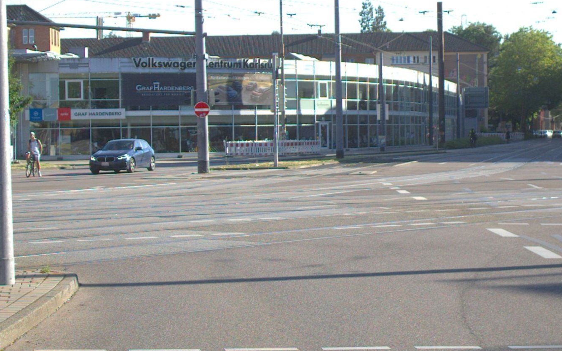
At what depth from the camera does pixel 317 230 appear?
73.6ft

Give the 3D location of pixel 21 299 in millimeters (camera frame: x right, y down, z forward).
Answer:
(-2259, 1072, 12558)

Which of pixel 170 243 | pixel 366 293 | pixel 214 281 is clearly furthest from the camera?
pixel 170 243

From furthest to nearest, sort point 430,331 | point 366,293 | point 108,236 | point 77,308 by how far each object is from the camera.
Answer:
point 108,236
point 366,293
point 77,308
point 430,331

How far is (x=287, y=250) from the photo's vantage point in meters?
19.1

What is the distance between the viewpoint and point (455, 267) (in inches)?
678

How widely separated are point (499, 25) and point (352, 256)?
128 ft

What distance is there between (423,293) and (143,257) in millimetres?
4665

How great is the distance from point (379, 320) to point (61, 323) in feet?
8.89

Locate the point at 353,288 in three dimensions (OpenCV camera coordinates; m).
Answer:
(0.75, 1.16, 14.95)

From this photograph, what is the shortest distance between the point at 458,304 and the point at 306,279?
2.33 m

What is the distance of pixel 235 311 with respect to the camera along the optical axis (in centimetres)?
1293

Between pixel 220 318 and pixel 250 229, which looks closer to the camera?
pixel 220 318

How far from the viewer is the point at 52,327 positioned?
11.6 metres

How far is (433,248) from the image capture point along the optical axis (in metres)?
19.4

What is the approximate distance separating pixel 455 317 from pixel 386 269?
407 cm

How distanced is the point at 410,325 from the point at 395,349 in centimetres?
143

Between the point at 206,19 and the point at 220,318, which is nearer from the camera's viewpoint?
the point at 220,318

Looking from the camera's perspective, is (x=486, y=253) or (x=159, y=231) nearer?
(x=486, y=253)

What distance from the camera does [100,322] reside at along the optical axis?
12069mm

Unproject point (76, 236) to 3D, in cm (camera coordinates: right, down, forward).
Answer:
(-313, 92, 2204)

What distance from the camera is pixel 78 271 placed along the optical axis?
1618 cm

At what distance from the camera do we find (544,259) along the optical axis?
60.2ft
